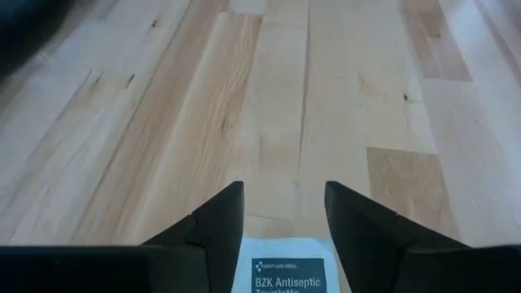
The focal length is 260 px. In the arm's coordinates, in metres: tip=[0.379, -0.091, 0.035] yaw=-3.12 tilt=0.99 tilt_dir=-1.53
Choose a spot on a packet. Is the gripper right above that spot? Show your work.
Packet: at (286, 273)
Where the gripper would land: (283, 230)
Offset right in the picture ≈ 0.002 m
Offset up in the picture ≈ -0.021 m
Picture right, in the arm's axes = (cos(yaw), sin(yaw)) = (cos(-3.12), sin(-3.12)) = (-1.000, -0.022)
Picture up, in the arm's axes = (-sin(yaw), cos(yaw)) = (0.022, -1.000)
Move = offset right × picture right + offset up × picture up = 0.002 × (-1.000, -0.022) + (-0.021) × (0.022, -1.000) = (-0.002, 0.021) m
Target = tip + move = (0.379, -0.091) + (-0.002, 0.021) = (0.377, -0.070) m
Distance to move = √((-0.002)² + 0.021²) = 0.021 m
Lined up (within 0.02 m)? 0.021 ≥ 0.02, so no
